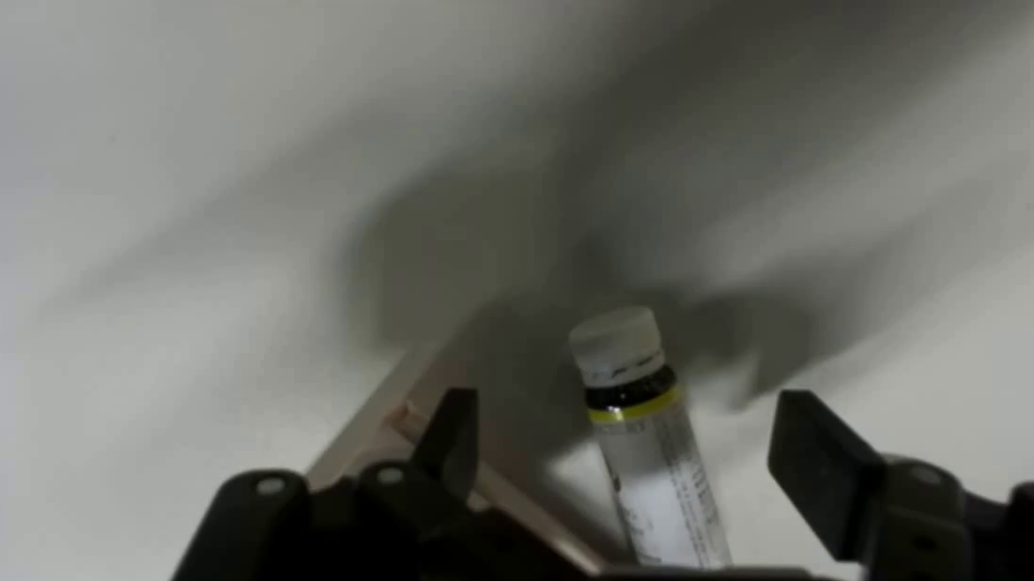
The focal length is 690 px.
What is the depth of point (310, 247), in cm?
17.9
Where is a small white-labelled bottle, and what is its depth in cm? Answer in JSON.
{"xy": [651, 460], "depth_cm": 17.0}
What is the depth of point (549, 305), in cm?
18.5
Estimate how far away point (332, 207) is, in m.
0.177
